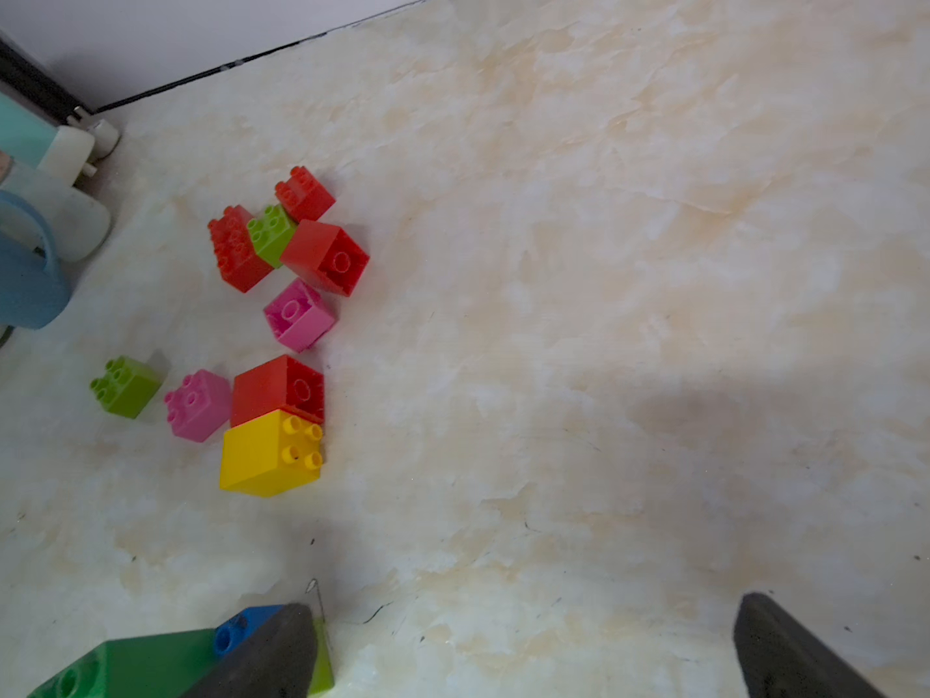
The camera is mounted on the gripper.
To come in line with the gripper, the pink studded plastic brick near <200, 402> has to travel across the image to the right.
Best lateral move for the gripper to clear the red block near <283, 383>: right.
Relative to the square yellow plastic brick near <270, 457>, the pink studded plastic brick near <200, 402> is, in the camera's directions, 7.4 cm left, 2.4 cm up and 4.9 cm forward.
